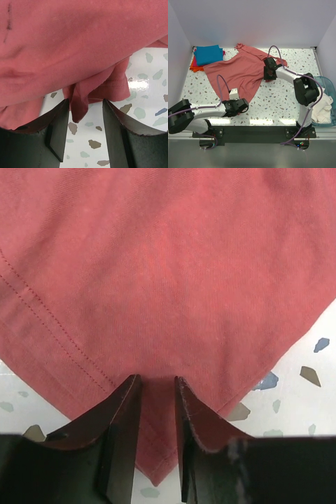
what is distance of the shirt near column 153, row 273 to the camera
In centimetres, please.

14.5 centimeters, roughly.

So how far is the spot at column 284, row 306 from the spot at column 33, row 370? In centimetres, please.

approx 14.3 centimeters

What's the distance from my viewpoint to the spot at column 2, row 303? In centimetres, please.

Depth: 13.7 centimeters.

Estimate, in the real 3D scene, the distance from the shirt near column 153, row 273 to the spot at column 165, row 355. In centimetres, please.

I'd say 4.5 centimeters.

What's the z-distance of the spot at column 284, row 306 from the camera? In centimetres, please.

Looks like 15.7 centimeters.

